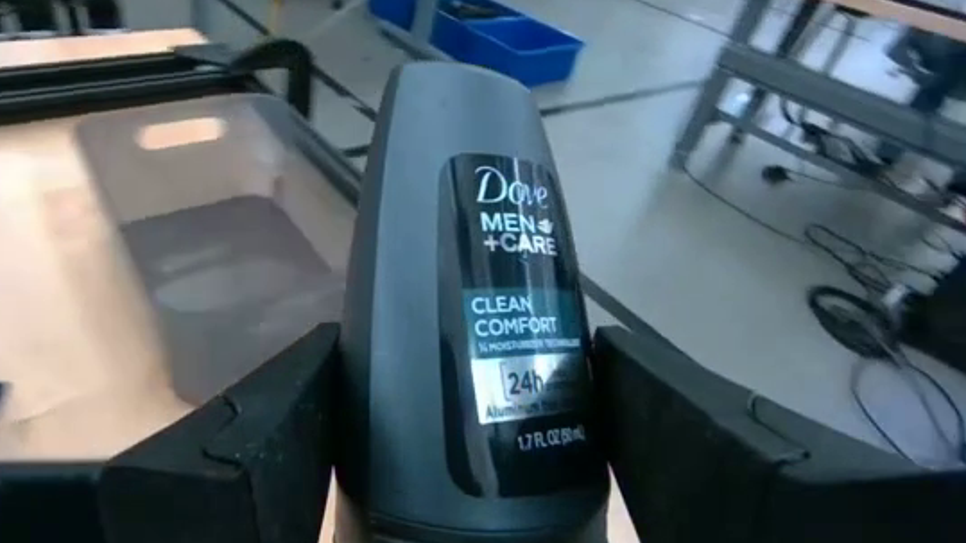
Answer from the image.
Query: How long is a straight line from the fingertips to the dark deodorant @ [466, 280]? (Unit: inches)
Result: 1.1 inches
